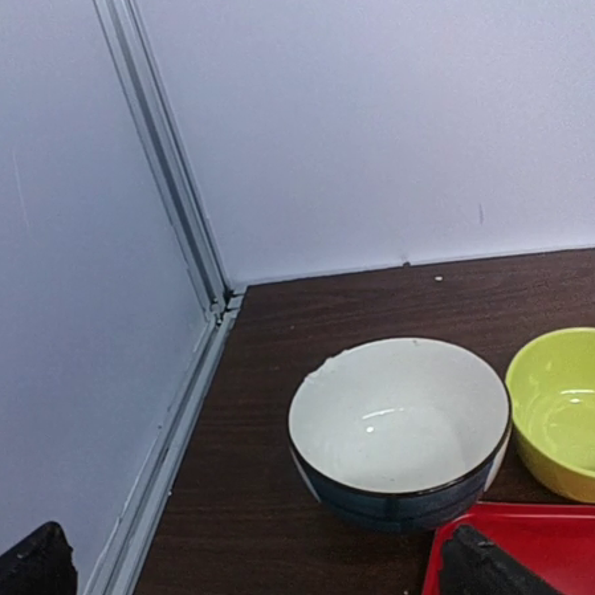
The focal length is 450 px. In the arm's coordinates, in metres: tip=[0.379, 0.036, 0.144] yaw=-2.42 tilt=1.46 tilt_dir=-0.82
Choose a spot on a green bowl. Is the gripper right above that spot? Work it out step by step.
Green bowl: pixel (587, 387)
Where the gripper would land: below the image
Gap right in the image ≈ 0.194 m
Gap up in the image ≈ 0.128 m
Image right, in the arm's axes = (cos(yaw), sin(yaw)) = (cos(-2.42), sin(-2.42)) = (-0.751, -0.661)
Image up, in the arm's axes = (-sin(yaw), cos(yaw)) = (0.661, -0.751)
Move = gap right × image right + gap up × image up = 0.194 × (-0.751, -0.661) + 0.128 × (0.661, -0.751) = (-0.061, -0.224) m
Goal = tip + move = (0.379, 0.036) + (-0.061, -0.224) = (0.318, -0.188) m
Distance to move = √((-0.061)² + (-0.224)²) = 0.232 m
Lined up (within 0.02 m)? 0.232 ≥ 0.02, so no
